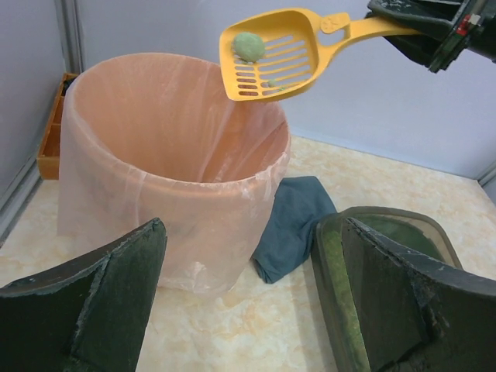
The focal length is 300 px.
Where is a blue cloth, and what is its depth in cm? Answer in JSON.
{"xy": [302, 201], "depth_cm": 59.0}
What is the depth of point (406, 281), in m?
0.08
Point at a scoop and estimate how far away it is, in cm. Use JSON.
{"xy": [295, 60], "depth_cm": 33.5}
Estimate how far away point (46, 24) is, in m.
0.54
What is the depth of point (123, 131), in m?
0.38
